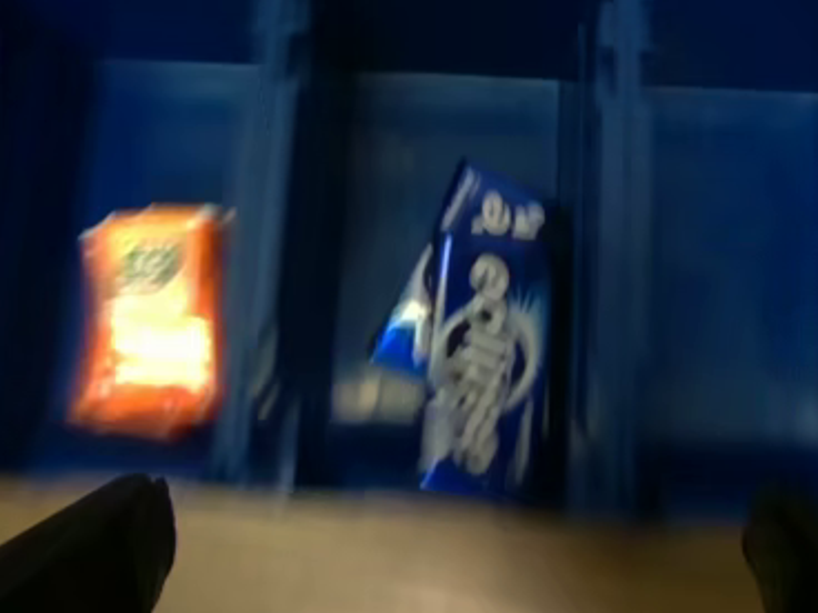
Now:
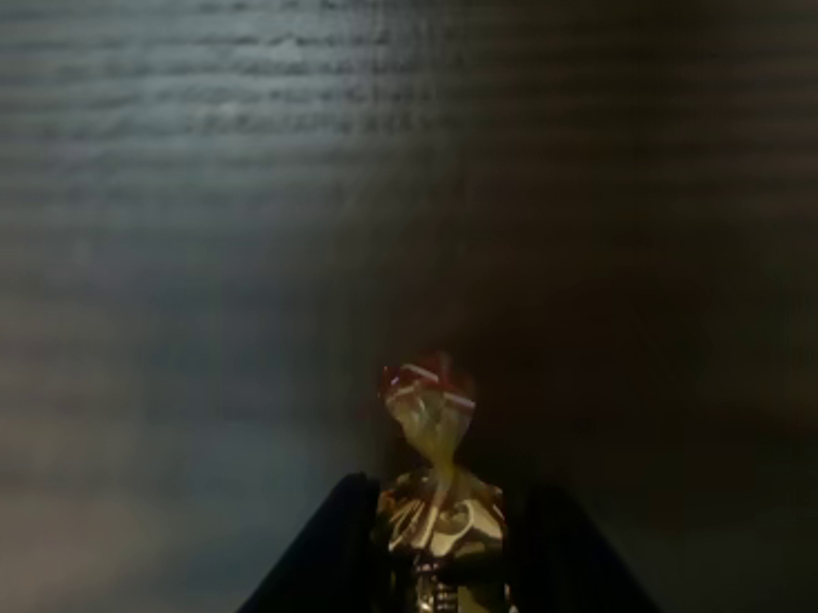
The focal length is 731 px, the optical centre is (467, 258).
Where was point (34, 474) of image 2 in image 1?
out of view
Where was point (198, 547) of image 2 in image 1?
out of view
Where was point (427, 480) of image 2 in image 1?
on the gripper
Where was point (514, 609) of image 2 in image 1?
on the gripper
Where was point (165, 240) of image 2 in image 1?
out of view
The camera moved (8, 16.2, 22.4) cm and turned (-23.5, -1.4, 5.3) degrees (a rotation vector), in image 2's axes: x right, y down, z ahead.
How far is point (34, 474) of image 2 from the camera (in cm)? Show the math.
Match in image 1: out of view, so can't triangulate
Depth by eye ~ 10.6 cm
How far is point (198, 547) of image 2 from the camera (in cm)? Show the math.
Match in image 1: out of view, so can't triangulate
Depth by eye ~ 10.8 cm
